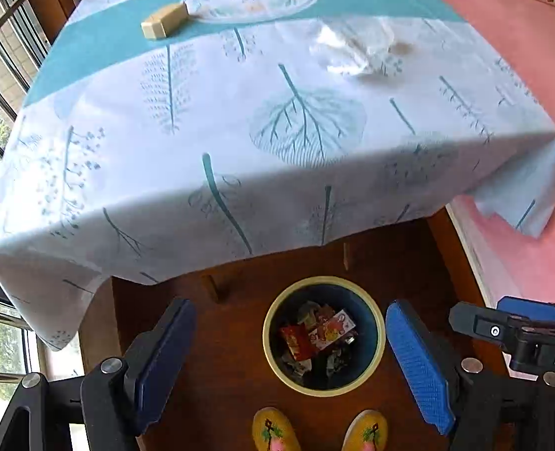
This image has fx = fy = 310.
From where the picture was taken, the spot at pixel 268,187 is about 26 cm away.
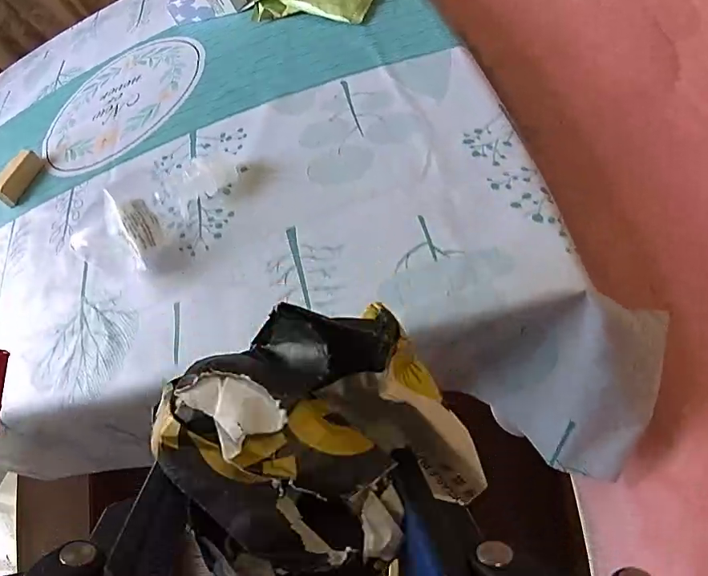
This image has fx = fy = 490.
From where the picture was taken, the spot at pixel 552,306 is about 28 cm away.
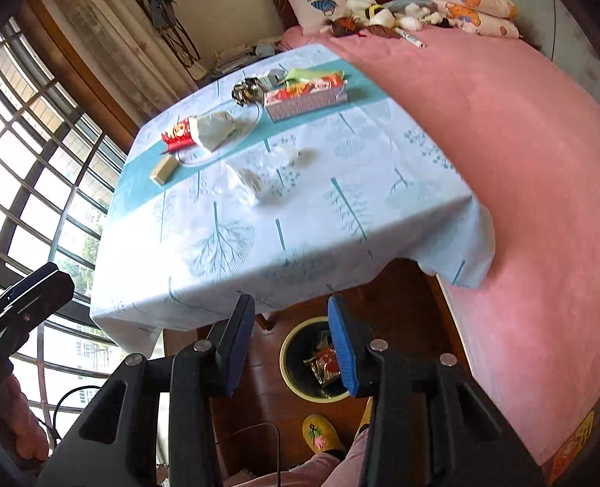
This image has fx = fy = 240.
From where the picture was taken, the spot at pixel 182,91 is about 107 cm away.
